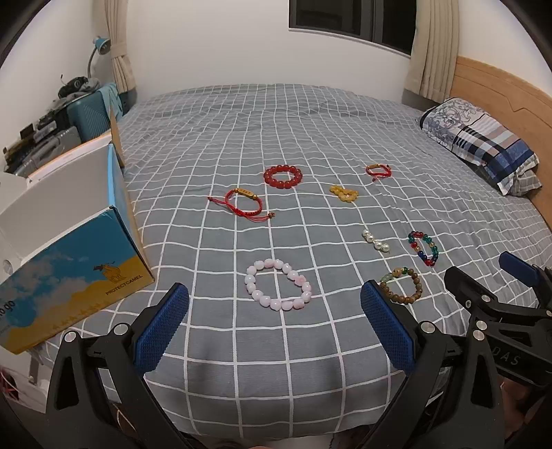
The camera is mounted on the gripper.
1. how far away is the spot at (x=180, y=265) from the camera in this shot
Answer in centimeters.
24.3cm
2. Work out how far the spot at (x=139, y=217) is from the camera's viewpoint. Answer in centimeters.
30.1cm
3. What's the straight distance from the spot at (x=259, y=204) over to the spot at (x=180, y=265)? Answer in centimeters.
15.3cm
